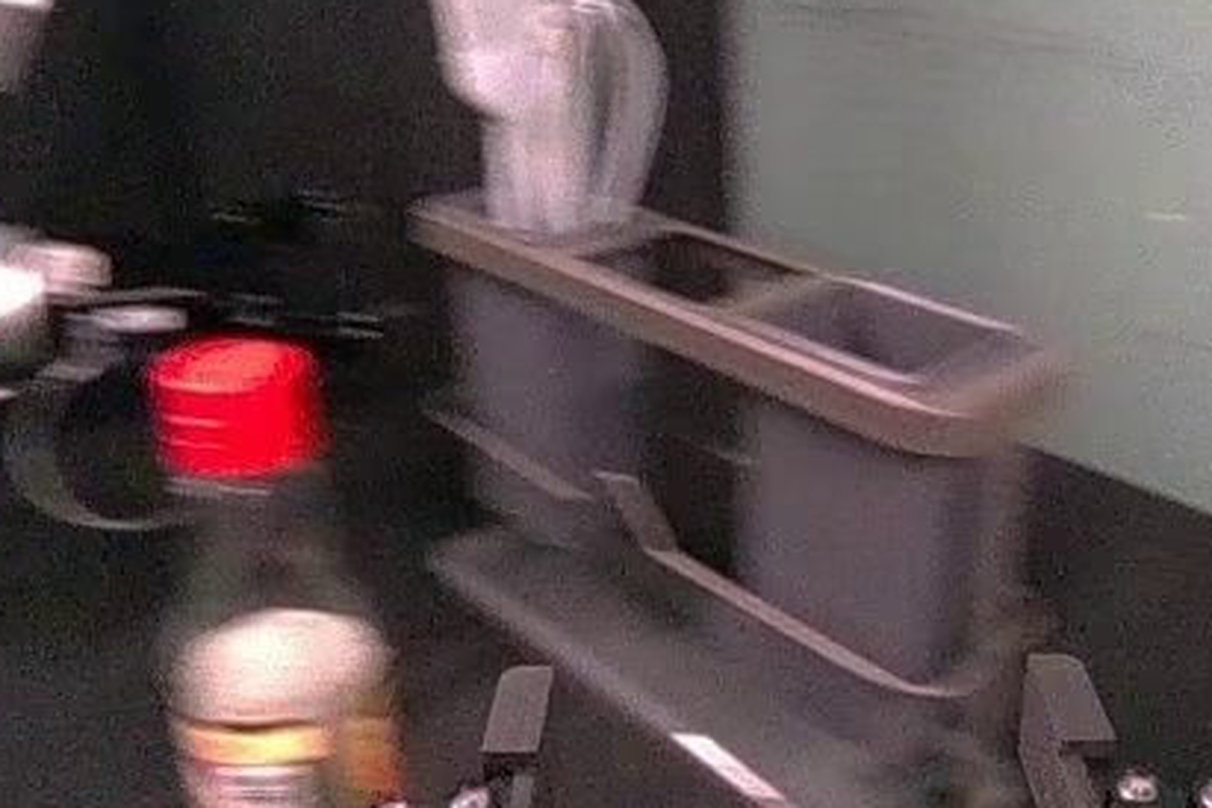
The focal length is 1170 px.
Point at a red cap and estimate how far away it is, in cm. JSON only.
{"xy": [231, 399], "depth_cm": 25.6}
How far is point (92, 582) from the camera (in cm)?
47.0
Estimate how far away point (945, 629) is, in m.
0.32
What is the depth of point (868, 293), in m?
0.34
